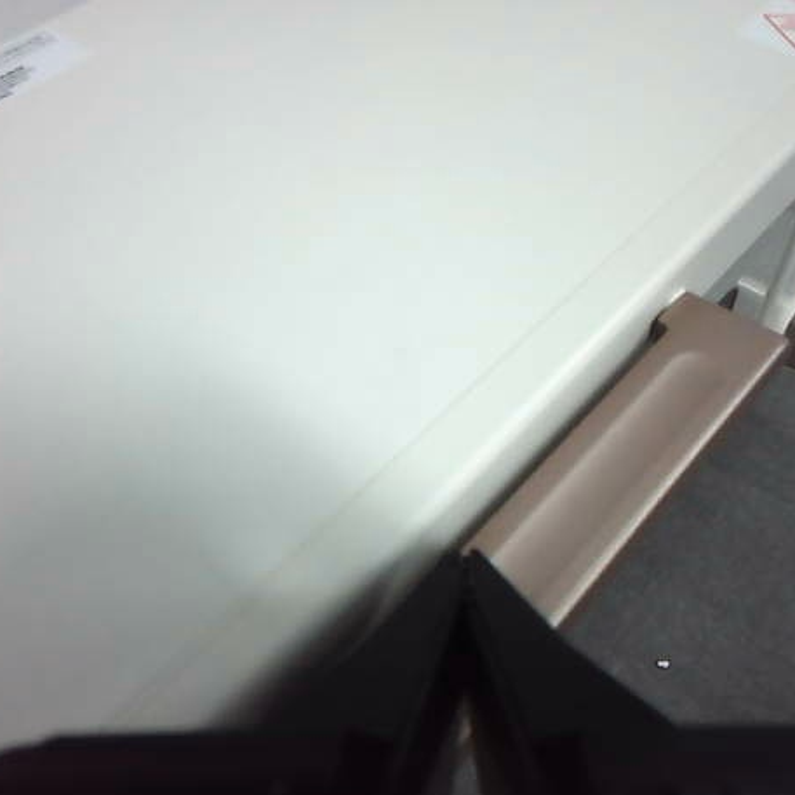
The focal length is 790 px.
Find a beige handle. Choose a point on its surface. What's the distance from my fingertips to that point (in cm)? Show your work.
Where the fingertips would meet: pixel (468, 608), depth ≈ 12.3 cm
Beige handle: pixel (566, 522), depth ≈ 15.2 cm
Ahead = object depth - fingertip depth = 15.2 - 12.3 = 2.9 cm
Right of the fingertips ≈ 1.9 cm
Down from the fingertips ≈ -1.0 cm
Total distance = √(ahead² + right² + down²) = √(2.9² + 1.9² + (-1.0)²) = 3.6 cm
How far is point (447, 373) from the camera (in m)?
0.157
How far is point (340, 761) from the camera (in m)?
0.056
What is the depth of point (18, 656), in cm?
12.8
